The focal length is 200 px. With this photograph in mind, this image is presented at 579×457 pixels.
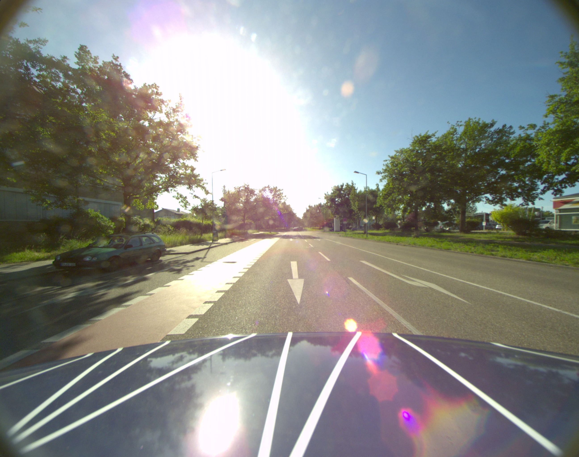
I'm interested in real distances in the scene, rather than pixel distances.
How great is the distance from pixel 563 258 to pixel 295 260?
1105cm

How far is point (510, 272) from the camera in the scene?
7.55 m

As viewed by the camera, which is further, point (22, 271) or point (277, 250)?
point (277, 250)

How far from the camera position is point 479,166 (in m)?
22.2

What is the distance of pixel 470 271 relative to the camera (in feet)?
25.0

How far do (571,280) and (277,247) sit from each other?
14.0 metres

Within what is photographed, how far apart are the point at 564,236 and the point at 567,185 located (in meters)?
4.51

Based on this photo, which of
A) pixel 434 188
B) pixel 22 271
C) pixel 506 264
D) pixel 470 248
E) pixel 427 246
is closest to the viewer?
pixel 22 271

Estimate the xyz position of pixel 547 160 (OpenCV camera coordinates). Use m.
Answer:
(12.01, -3.27, 9.52)

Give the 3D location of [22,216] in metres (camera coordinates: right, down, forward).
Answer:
(-20.23, -1.07, 15.34)

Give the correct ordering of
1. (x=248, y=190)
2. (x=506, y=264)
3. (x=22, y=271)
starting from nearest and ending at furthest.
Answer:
1. (x=22, y=271)
2. (x=506, y=264)
3. (x=248, y=190)

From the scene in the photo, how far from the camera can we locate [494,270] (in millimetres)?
7937

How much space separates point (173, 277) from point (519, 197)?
2849 centimetres

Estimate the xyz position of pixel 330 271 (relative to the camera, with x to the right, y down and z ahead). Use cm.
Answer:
(146, 147, 737)

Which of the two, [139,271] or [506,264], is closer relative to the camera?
[139,271]

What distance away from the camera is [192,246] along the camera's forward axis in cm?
1762

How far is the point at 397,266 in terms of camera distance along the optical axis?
8.46 m

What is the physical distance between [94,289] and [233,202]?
3382cm

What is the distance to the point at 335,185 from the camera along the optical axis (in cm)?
4350

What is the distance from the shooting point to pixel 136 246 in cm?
998

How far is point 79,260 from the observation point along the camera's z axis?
705 centimetres

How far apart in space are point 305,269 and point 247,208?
143 ft

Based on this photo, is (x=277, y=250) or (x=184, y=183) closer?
(x=277, y=250)
